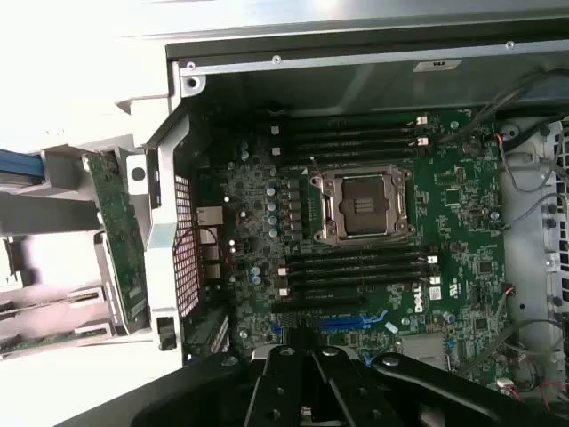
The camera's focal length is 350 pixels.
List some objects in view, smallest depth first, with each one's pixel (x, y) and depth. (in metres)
1. black cable: [523, 85], 0.266 m
2. green circuit board: [125, 246], 0.313 m
3. black cable: [488, 350], 0.348 m
4. black RAM slot: [393, 135], 0.350 m
5. black RAM slot: [319, 149], 0.350 m
6. black RAM slot: [283, 306], 0.350 m
7. blue PCIe slot: [347, 323], 0.350 m
8. metal CPU socket: [363, 205], 0.350 m
9. black RAM slot: [359, 123], 0.350 m
10. black RAM slot: [406, 259], 0.351 m
11. black RAM slot: [341, 157], 0.351 m
12. black RAM slot: [398, 267], 0.351 m
13. black RAM slot: [388, 253], 0.352 m
14. black RAM slot: [353, 280], 0.352 m
15. green circuit board: [452, 197], 0.355 m
16. black cable: [512, 143], 0.359 m

